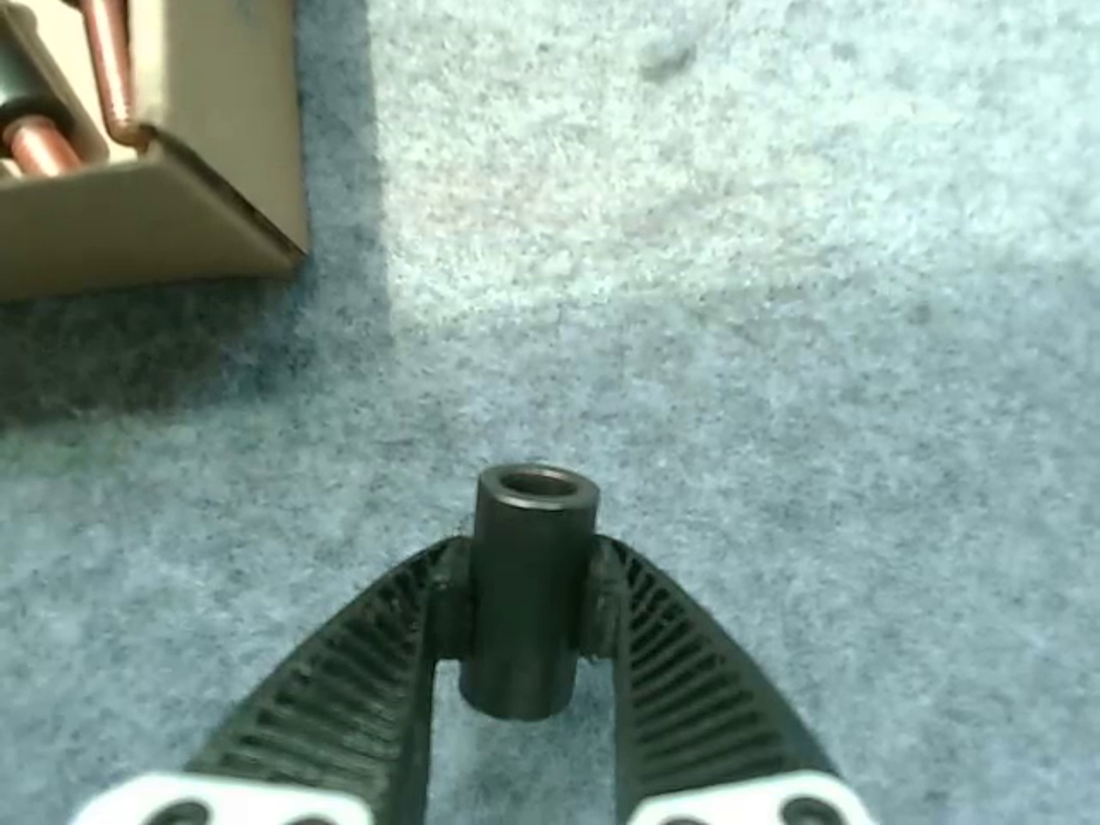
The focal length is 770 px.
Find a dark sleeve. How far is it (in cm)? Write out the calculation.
Position in the image: (526, 586)
Edges: (513, 718), (542, 464)
Apparent size = √((542 - 513)² + (718 - 464)²) = 256 px
True size ≈ 3.9 cm
Depth = focal length · true size / apparent size = 770 · 3.9 / 256 = 11.7 cm
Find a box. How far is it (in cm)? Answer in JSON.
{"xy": [155, 207], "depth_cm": 11.8}
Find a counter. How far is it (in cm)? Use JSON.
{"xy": [774, 258], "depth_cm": 15.1}
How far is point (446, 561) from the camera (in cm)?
11.8
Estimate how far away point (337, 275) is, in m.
0.15
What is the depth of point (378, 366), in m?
0.15
